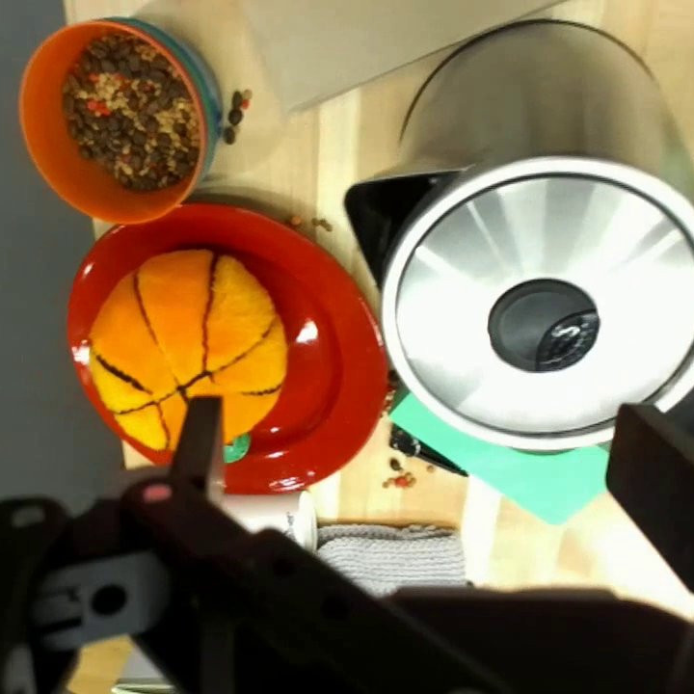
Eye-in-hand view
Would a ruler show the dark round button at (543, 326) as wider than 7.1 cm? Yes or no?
no
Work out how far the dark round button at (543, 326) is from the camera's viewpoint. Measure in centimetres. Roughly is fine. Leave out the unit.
25
